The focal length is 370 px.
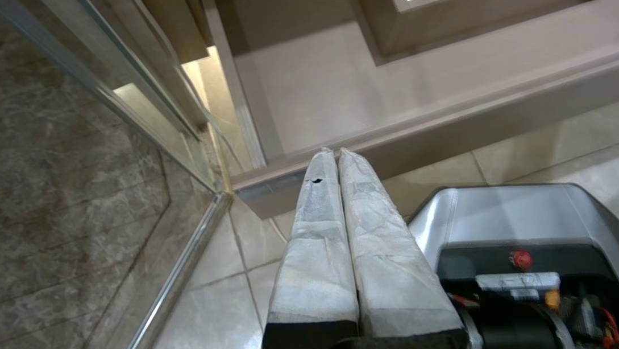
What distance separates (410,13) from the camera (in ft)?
1.707

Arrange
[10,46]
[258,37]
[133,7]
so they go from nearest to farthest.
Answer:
[133,7] < [258,37] < [10,46]

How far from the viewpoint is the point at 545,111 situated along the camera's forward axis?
432 millimetres

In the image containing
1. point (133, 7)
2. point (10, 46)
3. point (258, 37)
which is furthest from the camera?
point (10, 46)

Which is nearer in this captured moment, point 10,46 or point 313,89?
point 313,89

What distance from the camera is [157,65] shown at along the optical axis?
0.555 m

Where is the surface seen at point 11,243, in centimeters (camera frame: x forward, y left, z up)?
(73.4, 62.2, -14.5)

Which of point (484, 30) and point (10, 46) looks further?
point (10, 46)

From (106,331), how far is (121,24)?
57.6 cm

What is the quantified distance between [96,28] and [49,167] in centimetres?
50.4

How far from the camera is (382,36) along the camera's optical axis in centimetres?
58.5

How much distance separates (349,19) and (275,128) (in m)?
0.235

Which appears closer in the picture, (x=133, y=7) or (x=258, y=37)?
(x=133, y=7)

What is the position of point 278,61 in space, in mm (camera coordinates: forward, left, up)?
(608, 55, 187)

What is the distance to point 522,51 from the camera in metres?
0.630

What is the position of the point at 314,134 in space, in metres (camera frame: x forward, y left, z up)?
(0.580, -0.004, 0.062)

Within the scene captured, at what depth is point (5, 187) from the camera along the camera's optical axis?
76.6 cm

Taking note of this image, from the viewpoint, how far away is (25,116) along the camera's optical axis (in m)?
0.812

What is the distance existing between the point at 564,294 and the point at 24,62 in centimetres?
122.4

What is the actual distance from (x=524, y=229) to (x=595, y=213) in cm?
11.8

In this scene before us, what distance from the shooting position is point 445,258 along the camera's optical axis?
54.7cm

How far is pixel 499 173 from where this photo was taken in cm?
82.3

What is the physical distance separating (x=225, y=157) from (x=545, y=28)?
66.0 cm
